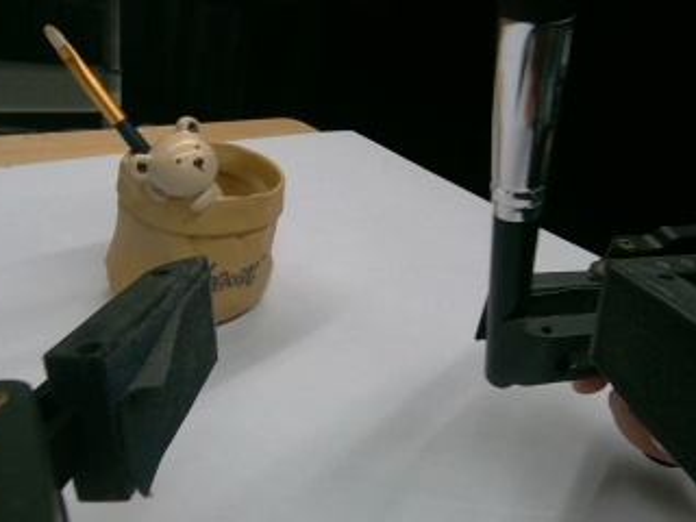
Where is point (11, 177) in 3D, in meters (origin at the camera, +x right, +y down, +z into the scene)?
(-0.231, -0.058, 0.329)

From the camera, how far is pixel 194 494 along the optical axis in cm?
17.8

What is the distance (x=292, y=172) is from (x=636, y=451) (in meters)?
0.347

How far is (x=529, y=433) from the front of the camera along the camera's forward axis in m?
0.247

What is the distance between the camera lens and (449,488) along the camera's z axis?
208mm

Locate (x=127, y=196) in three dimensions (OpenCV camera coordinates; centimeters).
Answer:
(-9.9, -2.9, 21.4)

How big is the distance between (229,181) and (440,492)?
0.634 feet

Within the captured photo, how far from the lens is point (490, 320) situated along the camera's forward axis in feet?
0.470

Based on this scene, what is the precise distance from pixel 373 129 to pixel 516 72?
104.7cm

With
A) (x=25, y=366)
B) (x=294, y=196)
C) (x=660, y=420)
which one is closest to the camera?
(x=660, y=420)

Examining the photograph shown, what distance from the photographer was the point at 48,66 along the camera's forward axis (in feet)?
4.757

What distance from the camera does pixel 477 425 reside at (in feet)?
0.800

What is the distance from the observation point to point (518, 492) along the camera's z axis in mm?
214

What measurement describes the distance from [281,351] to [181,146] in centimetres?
11.7

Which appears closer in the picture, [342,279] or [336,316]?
[336,316]

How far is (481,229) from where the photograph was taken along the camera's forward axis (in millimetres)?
456

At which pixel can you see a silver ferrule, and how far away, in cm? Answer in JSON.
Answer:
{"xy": [527, 120], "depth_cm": 9.7}

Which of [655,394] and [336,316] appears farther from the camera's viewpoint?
[336,316]
